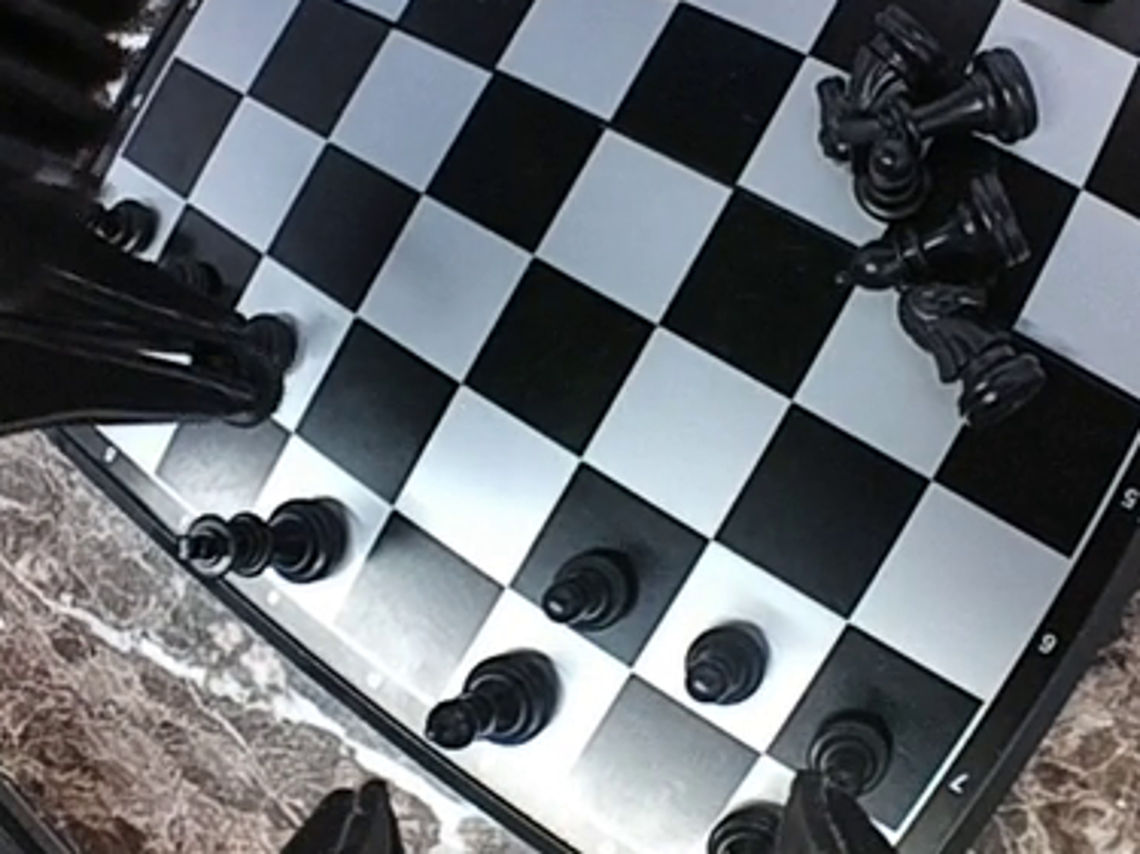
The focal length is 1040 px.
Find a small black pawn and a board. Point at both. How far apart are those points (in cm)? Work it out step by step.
Small black pawn: at (594, 588), depth ~ 20.1 cm
Board: at (472, 101), depth ~ 23.4 cm
Offset across the image ~ 10.6 cm
Depth offset = 23.4 - 20.1 = 3.3 cm
Total distance = sqrt(offset across the image**2 + depth offset**2) = sqrt(10.6**2 + 3.3**2) = 11.1 cm
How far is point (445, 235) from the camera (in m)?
0.230
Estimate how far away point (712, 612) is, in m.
0.199
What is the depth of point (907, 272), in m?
0.190
